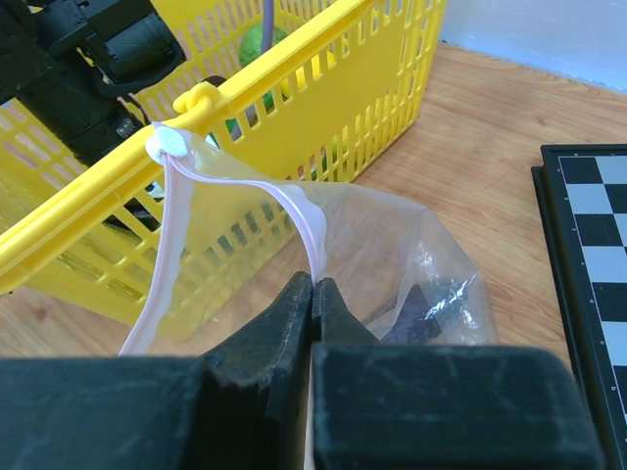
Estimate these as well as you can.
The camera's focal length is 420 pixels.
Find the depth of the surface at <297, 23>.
56.4cm
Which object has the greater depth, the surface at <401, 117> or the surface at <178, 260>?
the surface at <401, 117>
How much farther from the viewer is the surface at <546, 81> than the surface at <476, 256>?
10.9cm
